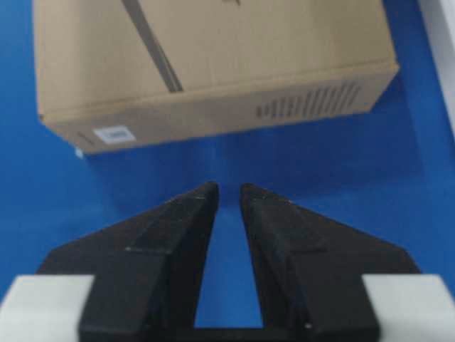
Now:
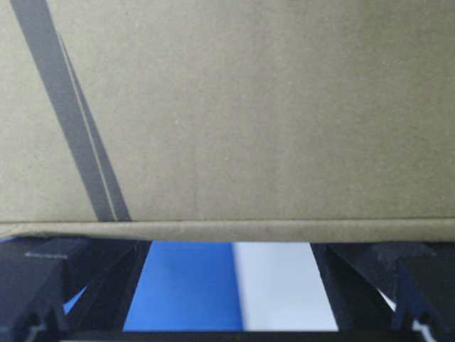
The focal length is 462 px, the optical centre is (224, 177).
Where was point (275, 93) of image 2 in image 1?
out of view
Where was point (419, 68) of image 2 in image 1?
out of view
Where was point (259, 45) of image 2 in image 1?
out of view
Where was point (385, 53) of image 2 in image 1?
out of view
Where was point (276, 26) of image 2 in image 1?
out of view
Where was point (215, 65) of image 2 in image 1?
out of view
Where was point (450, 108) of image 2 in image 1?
out of view
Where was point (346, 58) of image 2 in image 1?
out of view
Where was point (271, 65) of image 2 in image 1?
out of view
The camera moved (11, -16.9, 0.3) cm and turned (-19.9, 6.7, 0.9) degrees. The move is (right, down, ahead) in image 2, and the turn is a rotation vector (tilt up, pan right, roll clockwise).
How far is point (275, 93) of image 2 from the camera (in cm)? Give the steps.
Match in image 1: out of view, so can't triangulate
Depth by eye: about 9.0 cm
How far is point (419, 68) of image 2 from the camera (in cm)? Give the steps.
Match in image 1: out of view, so can't triangulate
Depth by eye: about 8.7 cm
